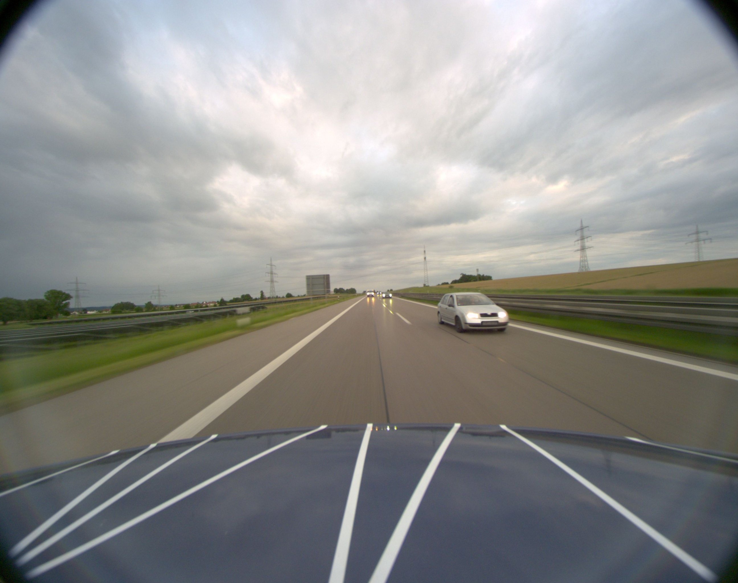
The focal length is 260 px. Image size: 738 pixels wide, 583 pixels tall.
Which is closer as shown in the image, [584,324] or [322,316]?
[584,324]

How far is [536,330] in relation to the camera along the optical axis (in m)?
10.2

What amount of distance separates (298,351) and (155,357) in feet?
13.0

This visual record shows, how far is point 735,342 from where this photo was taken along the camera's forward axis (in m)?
5.28

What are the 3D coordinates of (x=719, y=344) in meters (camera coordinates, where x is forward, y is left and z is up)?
(5.99, -8.07, -1.16)

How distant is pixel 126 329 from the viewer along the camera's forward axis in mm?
55850

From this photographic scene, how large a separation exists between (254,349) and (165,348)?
3642 millimetres

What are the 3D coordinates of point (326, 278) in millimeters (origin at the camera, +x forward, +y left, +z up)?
(43181, 7344, 2697)

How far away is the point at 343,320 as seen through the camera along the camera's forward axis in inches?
598

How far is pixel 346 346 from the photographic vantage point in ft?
26.4

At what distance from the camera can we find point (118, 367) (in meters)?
6.70

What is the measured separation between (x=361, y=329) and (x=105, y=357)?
8.06m

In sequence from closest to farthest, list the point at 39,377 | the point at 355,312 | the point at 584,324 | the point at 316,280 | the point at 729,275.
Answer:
1. the point at 39,377
2. the point at 584,324
3. the point at 355,312
4. the point at 316,280
5. the point at 729,275

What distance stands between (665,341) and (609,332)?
132 centimetres

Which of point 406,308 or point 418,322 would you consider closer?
point 418,322

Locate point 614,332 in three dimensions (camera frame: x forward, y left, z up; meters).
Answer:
(7.98, -7.53, -1.18)

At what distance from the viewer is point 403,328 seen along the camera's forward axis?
11515 mm

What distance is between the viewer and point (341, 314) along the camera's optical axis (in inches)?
750

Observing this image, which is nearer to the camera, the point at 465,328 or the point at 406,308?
the point at 465,328

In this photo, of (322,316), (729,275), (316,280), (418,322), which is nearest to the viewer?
(418,322)

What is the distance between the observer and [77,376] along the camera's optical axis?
6206mm

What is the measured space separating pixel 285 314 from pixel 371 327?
1206 cm

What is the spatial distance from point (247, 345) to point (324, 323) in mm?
5780
